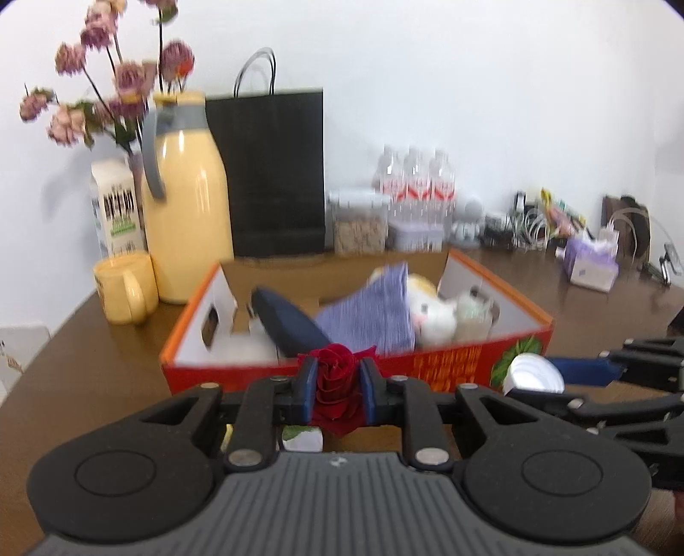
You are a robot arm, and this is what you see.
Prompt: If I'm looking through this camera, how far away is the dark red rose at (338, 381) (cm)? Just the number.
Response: 13.0

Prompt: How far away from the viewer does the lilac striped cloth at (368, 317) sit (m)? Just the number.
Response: 0.317

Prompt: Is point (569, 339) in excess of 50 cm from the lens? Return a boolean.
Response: false

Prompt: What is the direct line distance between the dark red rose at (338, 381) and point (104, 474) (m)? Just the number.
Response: 0.099

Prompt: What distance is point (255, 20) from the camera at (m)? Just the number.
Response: 0.492

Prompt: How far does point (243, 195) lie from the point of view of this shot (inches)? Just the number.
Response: 21.6

